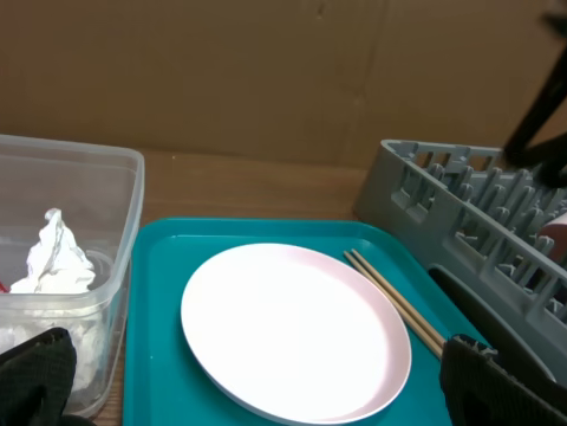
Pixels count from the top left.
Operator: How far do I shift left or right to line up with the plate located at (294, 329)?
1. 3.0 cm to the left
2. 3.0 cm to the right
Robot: 2
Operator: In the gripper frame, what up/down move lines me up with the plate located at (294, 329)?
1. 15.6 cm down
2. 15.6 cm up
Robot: 1
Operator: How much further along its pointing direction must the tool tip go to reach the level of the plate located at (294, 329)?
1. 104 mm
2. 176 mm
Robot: 2
